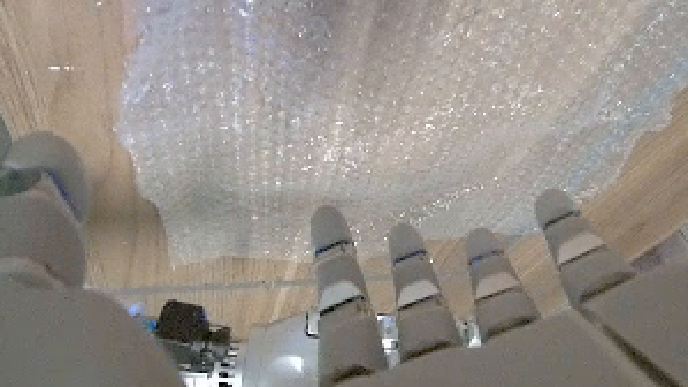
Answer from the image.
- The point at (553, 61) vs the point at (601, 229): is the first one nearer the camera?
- yep
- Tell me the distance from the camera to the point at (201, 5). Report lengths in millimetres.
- roughly 283 millimeters
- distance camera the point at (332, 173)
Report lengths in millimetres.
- roughly 424 millimeters
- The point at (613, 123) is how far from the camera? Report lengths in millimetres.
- roughly 425 millimeters
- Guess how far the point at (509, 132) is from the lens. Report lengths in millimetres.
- roughly 407 millimeters
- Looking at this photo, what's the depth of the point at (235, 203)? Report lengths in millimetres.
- roughly 442 millimeters
